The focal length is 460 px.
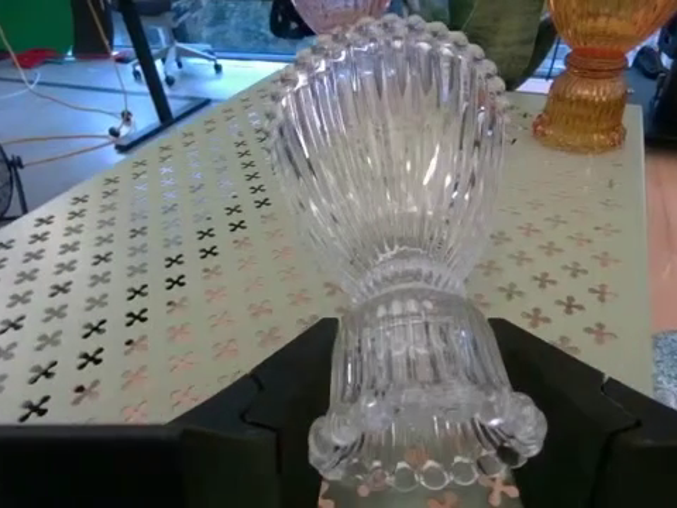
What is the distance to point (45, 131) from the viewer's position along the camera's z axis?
107.60 inches

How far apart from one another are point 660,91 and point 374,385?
0.547 meters

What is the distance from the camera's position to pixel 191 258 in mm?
153

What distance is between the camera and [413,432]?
0.226 feet

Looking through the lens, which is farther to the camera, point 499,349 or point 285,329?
point 285,329

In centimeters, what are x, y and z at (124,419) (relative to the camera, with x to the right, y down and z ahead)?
(-4.8, 3.7, 10.4)

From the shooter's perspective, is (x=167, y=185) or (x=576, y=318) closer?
(x=576, y=318)

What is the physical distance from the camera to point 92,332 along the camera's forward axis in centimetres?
13.0

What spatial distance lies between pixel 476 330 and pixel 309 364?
0.096 ft

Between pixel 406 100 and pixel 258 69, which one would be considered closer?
pixel 406 100

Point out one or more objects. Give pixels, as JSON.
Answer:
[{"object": "clear ribbed glass holder", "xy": [392, 242]}]

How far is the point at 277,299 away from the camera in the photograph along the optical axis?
5.27 inches

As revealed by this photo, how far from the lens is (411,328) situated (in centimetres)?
7.8

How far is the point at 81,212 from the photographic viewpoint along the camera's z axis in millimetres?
182

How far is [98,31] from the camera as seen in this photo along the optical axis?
3.518 m

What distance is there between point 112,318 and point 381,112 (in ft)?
0.311

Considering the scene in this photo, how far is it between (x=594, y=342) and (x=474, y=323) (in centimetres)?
5.0

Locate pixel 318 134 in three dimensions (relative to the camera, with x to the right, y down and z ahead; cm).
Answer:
(-0.5, -2.9, 11.0)
